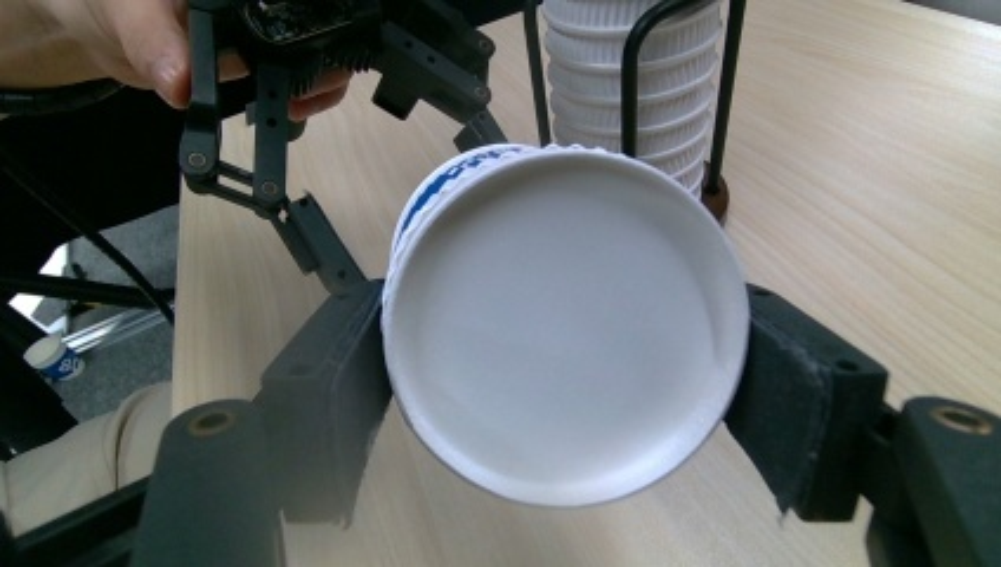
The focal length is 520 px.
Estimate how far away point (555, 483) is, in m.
0.084
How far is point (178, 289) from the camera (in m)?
0.332
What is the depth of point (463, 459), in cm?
8.2
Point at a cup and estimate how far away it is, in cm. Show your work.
Location: (53, 360)
Endpoints: (36, 341), (71, 377)
Size in the image = sqrt((71 - 36)^2 + (377 - 341)^2) = 50 px
True size ≈ 10.8 cm
Distance = focal length * true size / size in the image = 520 * 10.8 / 50 = 112.3 cm
